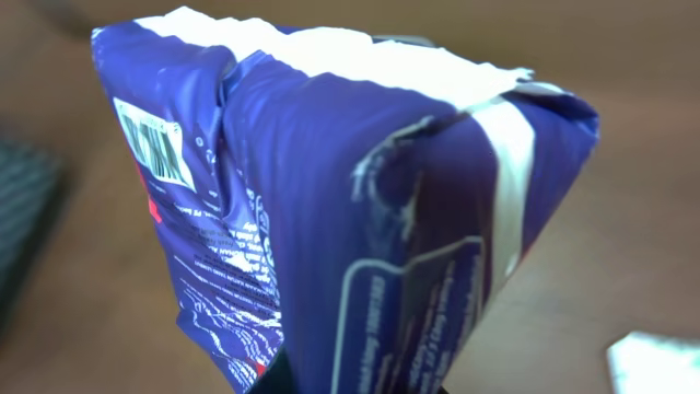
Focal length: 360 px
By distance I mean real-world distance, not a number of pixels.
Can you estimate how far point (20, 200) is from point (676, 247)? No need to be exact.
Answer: Approximately 30 inches
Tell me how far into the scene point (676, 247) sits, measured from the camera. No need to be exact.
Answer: Approximately 13 inches
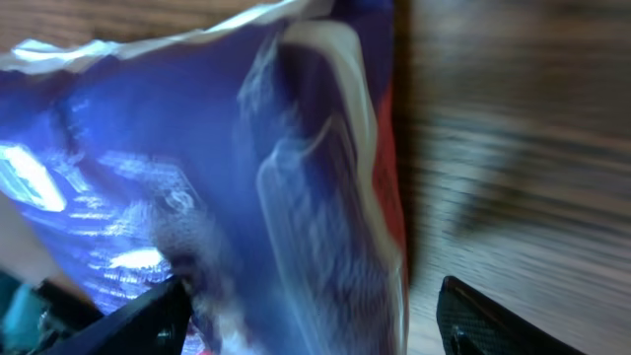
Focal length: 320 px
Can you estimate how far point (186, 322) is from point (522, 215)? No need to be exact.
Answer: Approximately 4 inches
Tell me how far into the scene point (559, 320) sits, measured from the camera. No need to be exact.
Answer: Approximately 4 inches
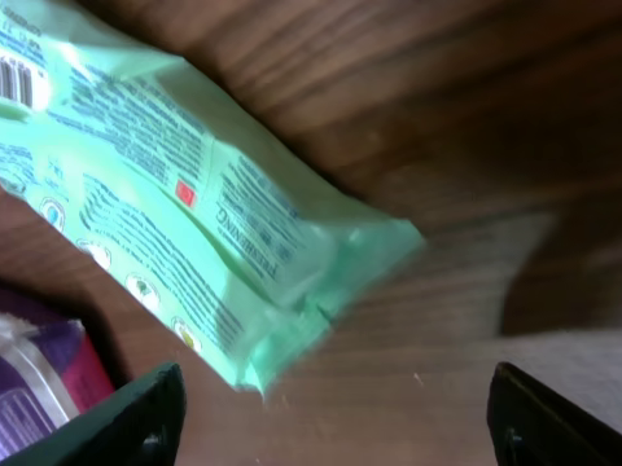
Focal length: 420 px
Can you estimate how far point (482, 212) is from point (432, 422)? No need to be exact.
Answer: Approximately 3 inches
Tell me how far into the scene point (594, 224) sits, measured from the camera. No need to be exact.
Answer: Approximately 3 inches
